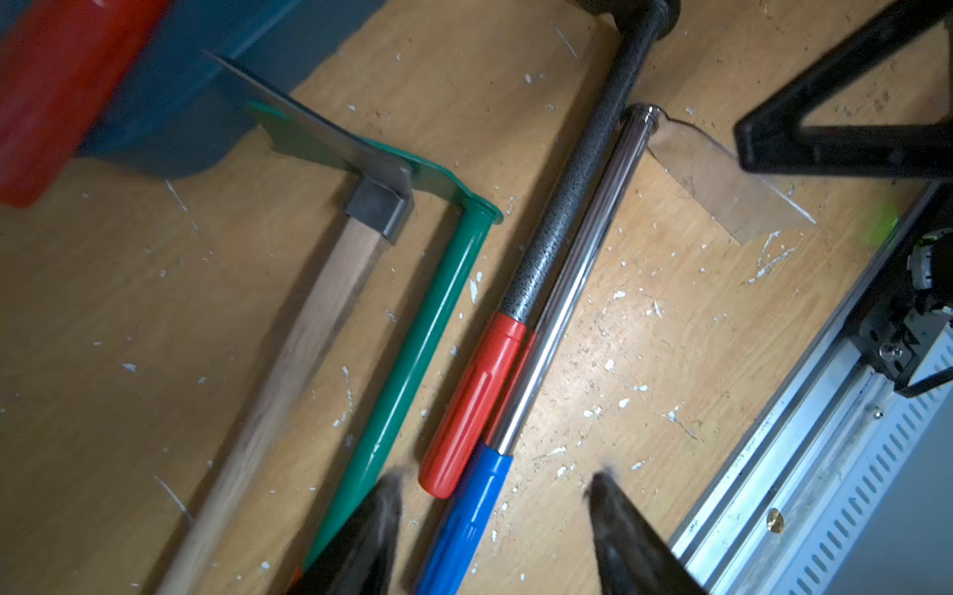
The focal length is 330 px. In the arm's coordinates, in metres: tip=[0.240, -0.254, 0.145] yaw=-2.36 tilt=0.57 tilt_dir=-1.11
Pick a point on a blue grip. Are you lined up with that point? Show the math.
Blue grip: pixel (471, 505)
Where the gripper would land: (444, 390)
Error right in the picture ≈ 0.016 m
Error up in the picture ≈ -0.062 m
Picture right, in the arm's axes = (cos(yaw), sin(yaw)) = (cos(-2.36), sin(-2.36)) = (-0.710, -0.704)
Picture up, in the arm's axes = (-sin(yaw), cos(yaw)) = (0.704, -0.710)
Move = error right × picture right + error up × picture up = 0.016 × (-0.710, -0.704) + (-0.062) × (0.704, -0.710) = (-0.055, 0.033) m
Target = tip + move = (0.240, -0.254) + (-0.055, 0.033) = (0.185, -0.221) m
Distance to move = √((-0.055)² + 0.033²) = 0.064 m
Lined up (within 0.02 m)? 0.064 ≥ 0.02, so no
